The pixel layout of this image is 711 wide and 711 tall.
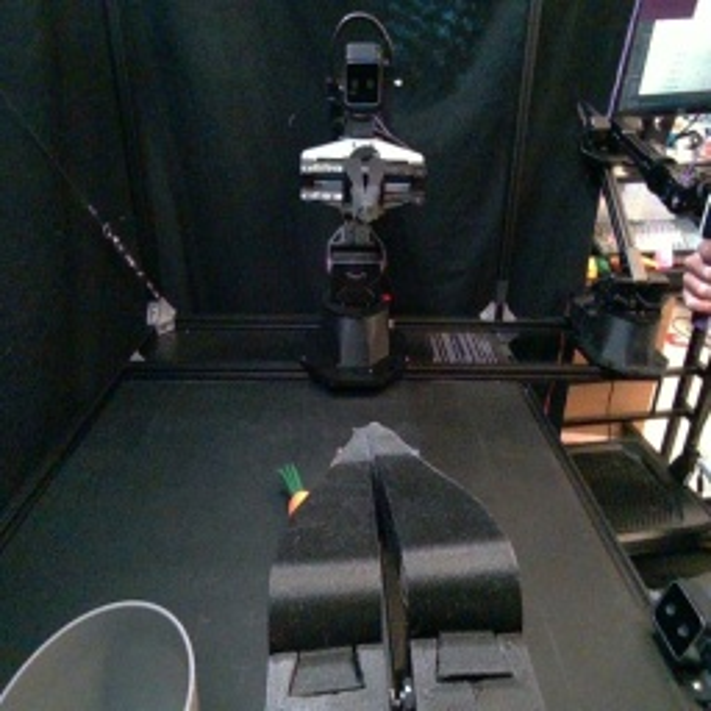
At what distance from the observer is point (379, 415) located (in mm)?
761
